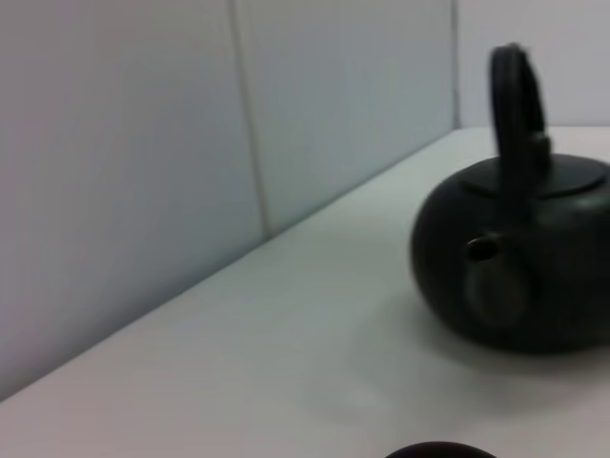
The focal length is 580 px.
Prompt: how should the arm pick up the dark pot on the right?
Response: Grip it by the raised handle on top and keep it level in case there's liquid inside.

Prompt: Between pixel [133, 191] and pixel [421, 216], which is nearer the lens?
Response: pixel [421, 216]

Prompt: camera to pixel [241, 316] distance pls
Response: 40.0 cm

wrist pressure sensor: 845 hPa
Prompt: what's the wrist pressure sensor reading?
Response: The wrist pressure sensor reads 845 hPa.

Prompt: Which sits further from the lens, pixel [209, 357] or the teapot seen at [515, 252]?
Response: pixel [209, 357]

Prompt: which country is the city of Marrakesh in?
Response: Marrakesh is in Morocco.

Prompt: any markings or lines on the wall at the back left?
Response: Yes, the plain pale wall has a thin upright seam line running down it.

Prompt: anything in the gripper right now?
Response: Nothing that I can see

